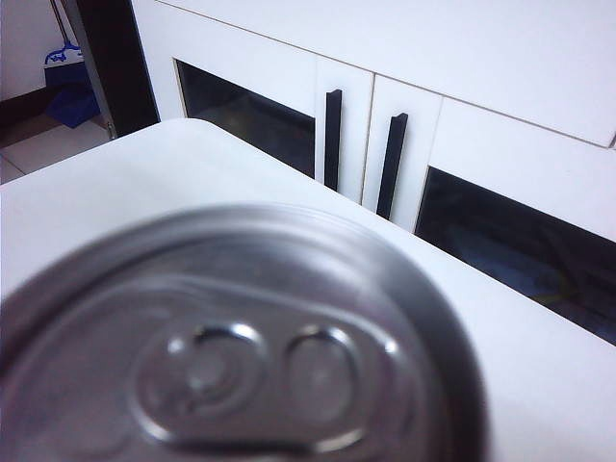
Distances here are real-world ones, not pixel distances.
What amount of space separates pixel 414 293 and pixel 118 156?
365 millimetres

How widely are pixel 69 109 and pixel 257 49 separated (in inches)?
75.31

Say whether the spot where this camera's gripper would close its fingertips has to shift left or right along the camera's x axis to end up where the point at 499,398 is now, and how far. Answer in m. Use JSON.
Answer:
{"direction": "right", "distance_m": 0.132}

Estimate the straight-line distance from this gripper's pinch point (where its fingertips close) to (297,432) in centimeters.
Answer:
19.4

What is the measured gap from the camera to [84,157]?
0.500 m

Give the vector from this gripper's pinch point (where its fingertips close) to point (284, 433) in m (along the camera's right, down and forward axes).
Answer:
(-0.009, 0.087, 0.173)

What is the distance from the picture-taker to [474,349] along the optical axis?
0.320 metres

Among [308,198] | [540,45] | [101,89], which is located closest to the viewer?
[540,45]

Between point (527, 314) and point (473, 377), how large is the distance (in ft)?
0.263

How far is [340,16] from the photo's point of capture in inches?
15.76

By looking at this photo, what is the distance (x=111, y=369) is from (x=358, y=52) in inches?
13.02

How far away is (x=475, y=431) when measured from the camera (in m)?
0.276

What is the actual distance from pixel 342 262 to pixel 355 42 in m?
0.202

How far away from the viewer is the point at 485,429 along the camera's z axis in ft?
0.908

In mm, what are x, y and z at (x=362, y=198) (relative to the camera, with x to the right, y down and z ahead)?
(57, -36, 508)

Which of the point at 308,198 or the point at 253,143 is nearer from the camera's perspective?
the point at 308,198

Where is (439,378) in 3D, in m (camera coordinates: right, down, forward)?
(0.087, 0.103, 0.303)

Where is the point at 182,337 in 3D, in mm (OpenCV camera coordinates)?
(-94, 77, 315)

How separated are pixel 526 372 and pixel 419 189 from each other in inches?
7.87

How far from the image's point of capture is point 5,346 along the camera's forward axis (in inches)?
11.58

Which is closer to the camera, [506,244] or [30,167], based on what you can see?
[506,244]

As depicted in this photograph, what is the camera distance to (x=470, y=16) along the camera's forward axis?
0.327 m

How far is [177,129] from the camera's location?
552 mm

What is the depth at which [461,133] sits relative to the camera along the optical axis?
38.0cm

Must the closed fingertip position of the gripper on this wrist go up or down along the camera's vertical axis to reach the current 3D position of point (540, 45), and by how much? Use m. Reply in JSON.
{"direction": "up", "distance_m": 0.165}

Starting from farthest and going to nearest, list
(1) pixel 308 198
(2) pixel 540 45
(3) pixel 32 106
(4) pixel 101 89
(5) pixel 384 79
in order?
(3) pixel 32 106 → (4) pixel 101 89 → (1) pixel 308 198 → (5) pixel 384 79 → (2) pixel 540 45
